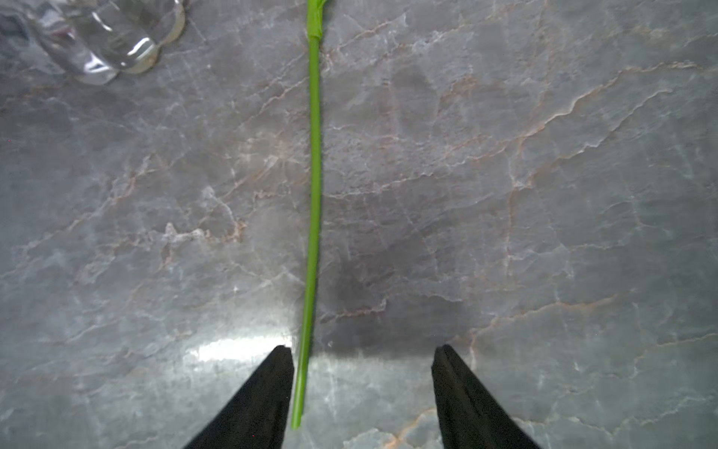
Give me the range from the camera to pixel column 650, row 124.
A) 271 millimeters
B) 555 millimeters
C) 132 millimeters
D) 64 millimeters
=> C) 132 millimeters
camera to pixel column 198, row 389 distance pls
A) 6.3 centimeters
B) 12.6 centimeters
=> B) 12.6 centimeters
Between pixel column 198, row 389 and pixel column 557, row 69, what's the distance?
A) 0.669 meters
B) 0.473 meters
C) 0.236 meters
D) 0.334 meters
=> C) 0.236 meters
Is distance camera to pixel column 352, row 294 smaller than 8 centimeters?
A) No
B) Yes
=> A) No
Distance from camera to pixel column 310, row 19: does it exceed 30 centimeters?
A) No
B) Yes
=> A) No
